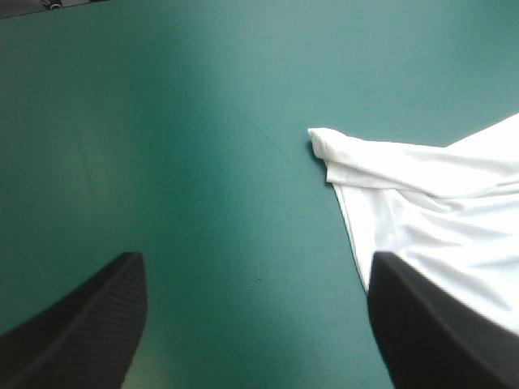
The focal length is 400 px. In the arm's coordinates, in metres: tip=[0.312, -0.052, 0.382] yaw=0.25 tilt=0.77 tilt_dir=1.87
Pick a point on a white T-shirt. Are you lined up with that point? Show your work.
White T-shirt: at (439, 207)
Where the gripper would land, going straight down: (276, 326)
Error right in the image ≈ 0.179 m
Error up in the image ≈ 0.115 m
Image right, in the arm's axes = (cos(yaw), sin(yaw)) = (cos(0.25), sin(0.25)) = (0.969, 0.247)
Image up, in the arm's axes = (-sin(yaw), cos(yaw)) = (-0.247, 0.969)
Move = error right × image right + error up × image up = 0.179 × (0.969, 0.247) + 0.115 × (-0.247, 0.969) = (0.145, 0.156) m
Goal = tip + move = (0.312, -0.052) + (0.145, 0.156) = (0.457, 0.104) m
Length of the move = √(0.145² + 0.156²) = 0.213 m
Lined up (within 0.02 m)? 0.213 ≥ 0.02, so no
